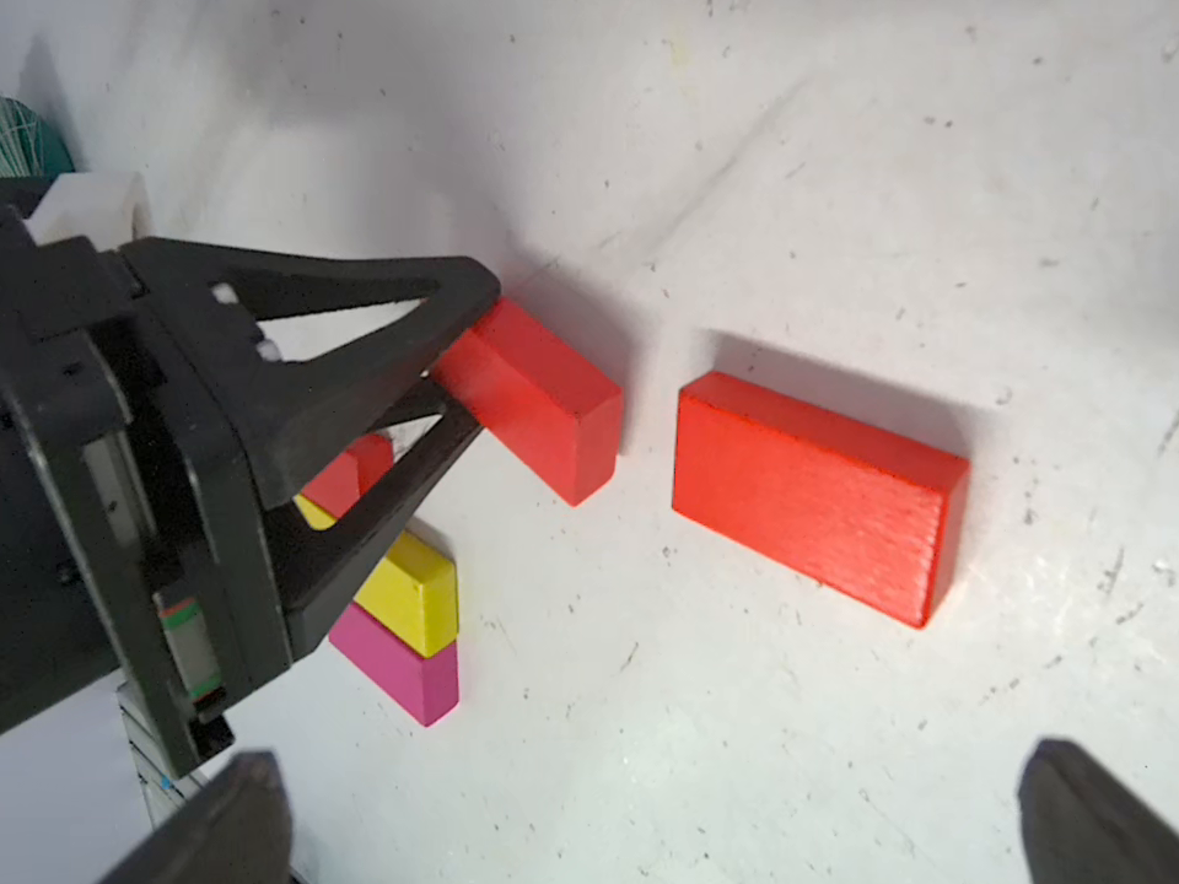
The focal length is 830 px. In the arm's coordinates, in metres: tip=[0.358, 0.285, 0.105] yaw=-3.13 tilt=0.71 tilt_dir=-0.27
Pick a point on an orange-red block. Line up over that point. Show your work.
Orange-red block: pixel (814, 474)
Where the gripper would land: (912, 529)
Offset right in the picture ≈ -0.019 m
Offset up in the picture ≈ 0.004 m
Picture right, in the arm's axes = (cos(yaw), sin(yaw)) = (cos(-3.13), sin(-3.13)) = (-1.000, -0.012)
Picture up, in the arm's axes = (-sin(yaw), cos(yaw)) = (0.012, -1.000)
Move = offset right × picture right + offset up × picture up = -0.019 × (-1.000, -0.012) + 0.004 × (0.012, -1.000) = (0.019, -0.004) m
Target = tip + move = (0.358, 0.285) + (0.019, -0.004) = (0.377, 0.281) m
Distance to move = √(0.019² + (-0.004)²) = 0.019 m
Lined up before the move (within 0.02 m)? 0.019 < 0.02, so yes
